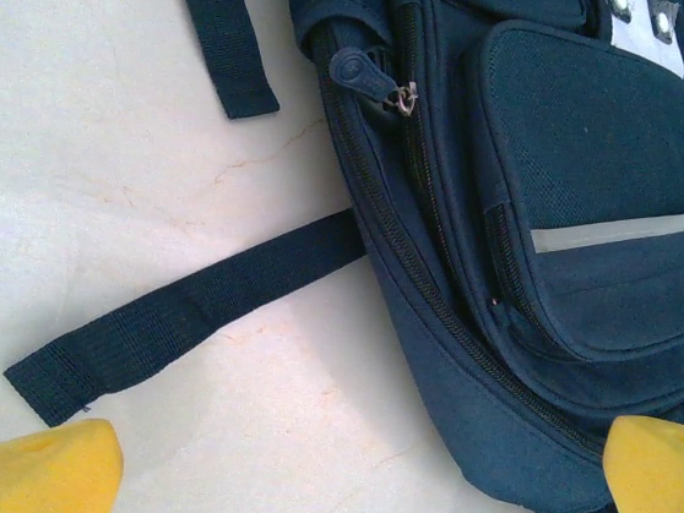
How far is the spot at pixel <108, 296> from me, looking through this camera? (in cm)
Somewhere near 17.4 cm.
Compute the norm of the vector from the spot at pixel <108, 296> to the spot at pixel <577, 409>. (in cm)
Straight line: 19.3 cm.
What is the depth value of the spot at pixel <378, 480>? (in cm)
Estimated at 22.0 cm.
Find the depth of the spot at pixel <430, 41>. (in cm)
Approximately 19.6 cm.
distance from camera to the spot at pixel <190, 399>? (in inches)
Estimated at 7.2 in.
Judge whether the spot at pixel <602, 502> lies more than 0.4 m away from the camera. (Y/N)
N
